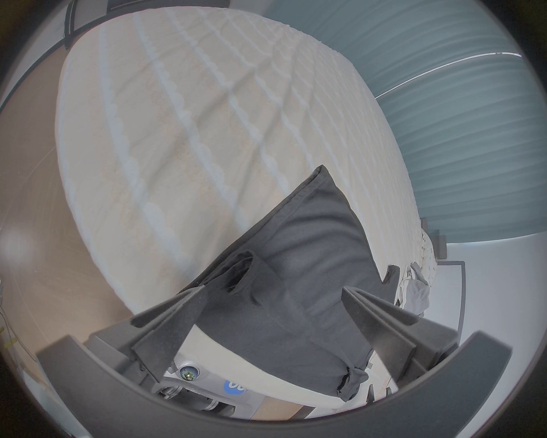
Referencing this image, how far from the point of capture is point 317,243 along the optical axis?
217mm

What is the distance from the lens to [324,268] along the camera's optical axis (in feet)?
0.726

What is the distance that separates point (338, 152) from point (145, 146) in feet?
1.114

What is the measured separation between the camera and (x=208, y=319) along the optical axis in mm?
127

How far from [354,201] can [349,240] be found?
97mm

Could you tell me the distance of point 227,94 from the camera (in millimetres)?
167

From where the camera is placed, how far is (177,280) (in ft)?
0.408

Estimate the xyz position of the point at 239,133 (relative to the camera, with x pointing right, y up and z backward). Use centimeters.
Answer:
(-4.4, 11.2, -17.5)

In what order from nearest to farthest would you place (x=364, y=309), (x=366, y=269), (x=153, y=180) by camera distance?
(x=364, y=309)
(x=153, y=180)
(x=366, y=269)

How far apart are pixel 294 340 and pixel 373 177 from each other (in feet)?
1.537

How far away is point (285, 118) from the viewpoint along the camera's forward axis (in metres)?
0.221

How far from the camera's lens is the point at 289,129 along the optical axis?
222 mm

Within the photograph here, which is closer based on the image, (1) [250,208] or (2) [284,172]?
(1) [250,208]

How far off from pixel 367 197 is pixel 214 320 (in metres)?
0.411

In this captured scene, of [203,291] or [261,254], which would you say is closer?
[203,291]

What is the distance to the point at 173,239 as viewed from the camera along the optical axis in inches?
4.99

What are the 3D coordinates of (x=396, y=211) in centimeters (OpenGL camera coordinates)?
(51.2, 3.3, -50.8)

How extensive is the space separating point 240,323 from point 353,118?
0.601 m

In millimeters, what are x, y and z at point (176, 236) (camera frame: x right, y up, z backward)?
(-95, -17, -129)

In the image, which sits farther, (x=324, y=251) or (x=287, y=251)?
(x=324, y=251)

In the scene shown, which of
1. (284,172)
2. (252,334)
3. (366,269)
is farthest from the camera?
(366,269)

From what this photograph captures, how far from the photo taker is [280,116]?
0.215m

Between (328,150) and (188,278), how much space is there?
315 millimetres
